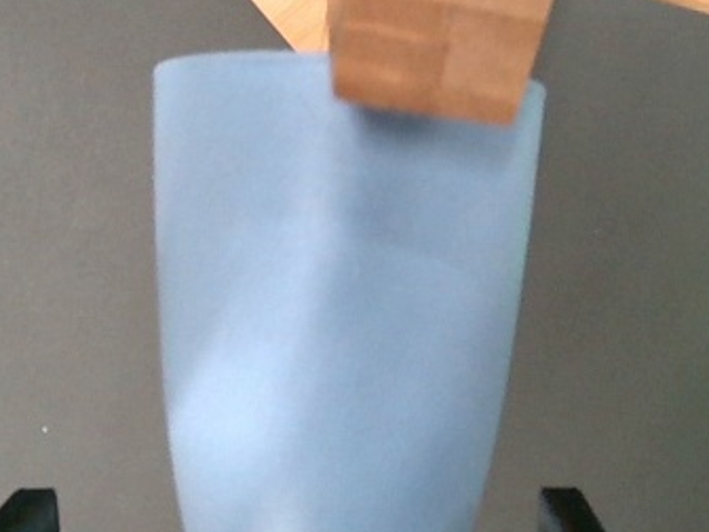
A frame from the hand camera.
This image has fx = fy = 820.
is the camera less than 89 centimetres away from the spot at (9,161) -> Yes
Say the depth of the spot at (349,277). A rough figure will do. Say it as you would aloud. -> Thirteen centimetres
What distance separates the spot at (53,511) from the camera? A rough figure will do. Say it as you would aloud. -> Fifteen centimetres
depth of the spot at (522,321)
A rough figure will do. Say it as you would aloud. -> Fifty-four centimetres
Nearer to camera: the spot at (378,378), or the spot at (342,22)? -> The spot at (342,22)
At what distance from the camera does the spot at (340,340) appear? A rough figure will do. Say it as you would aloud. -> Fourteen centimetres
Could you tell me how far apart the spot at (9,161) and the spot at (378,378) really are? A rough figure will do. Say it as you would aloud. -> Forty centimetres
